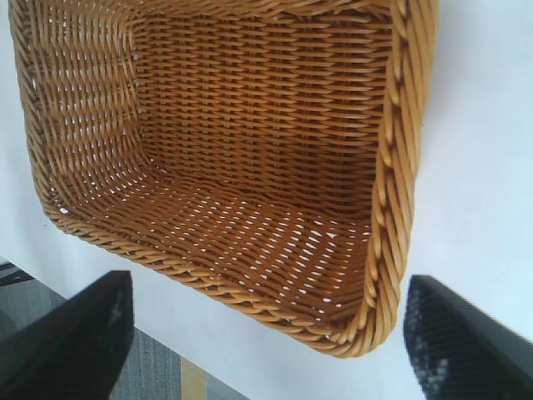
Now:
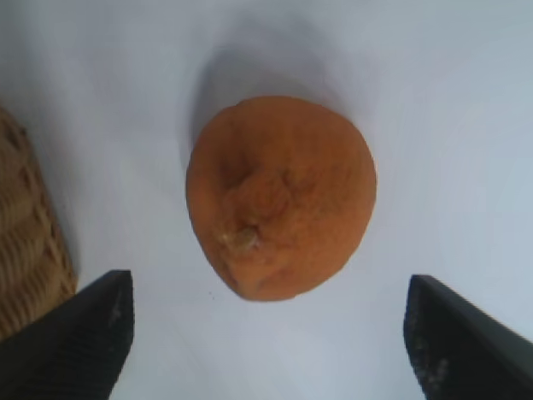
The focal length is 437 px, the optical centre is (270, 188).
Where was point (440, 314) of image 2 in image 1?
on the gripper
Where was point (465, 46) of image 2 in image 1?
out of view
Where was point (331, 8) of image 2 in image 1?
out of view
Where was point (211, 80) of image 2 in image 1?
out of view
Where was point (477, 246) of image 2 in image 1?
out of view
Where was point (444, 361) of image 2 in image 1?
on the gripper
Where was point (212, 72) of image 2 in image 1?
out of view
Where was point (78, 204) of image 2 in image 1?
[446, 116]
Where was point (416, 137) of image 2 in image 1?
out of view
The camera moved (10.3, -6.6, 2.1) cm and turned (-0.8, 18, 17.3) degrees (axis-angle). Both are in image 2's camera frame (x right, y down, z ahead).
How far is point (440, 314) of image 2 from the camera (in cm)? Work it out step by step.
In image 1: it moves with the camera, so can't triangulate
Depth by eye ≈ 10.1 cm
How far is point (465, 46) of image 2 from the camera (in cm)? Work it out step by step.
In image 1: out of view, so can't triangulate
Depth by eye ≈ 17.7 cm
